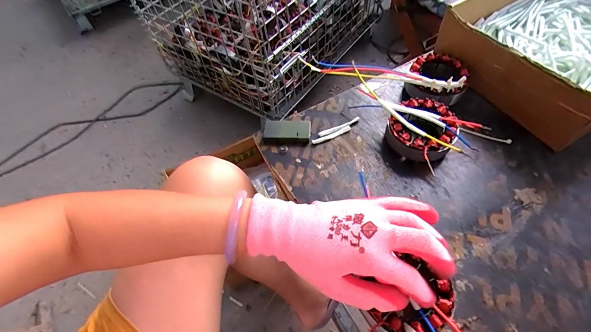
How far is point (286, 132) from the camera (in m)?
0.436
